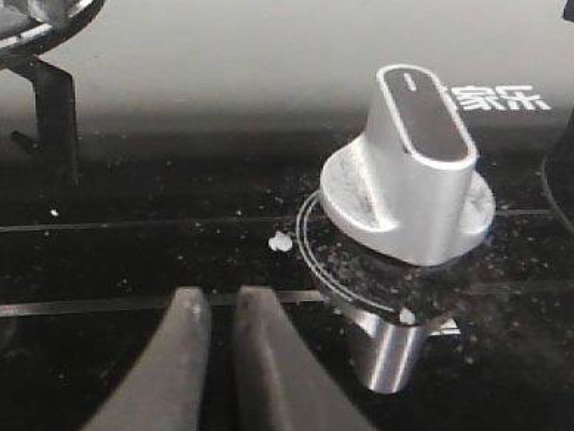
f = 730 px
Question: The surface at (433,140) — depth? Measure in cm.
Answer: Close to 16.4 cm.

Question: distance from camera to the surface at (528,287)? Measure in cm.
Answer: 19.0 cm or so.

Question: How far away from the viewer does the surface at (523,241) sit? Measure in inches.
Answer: Approximately 8.0 in.

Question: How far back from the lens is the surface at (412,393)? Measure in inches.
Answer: Somewhere near 6.4 in.

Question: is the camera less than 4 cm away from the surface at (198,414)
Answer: No

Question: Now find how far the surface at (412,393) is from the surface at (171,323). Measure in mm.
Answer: I get 79 mm.

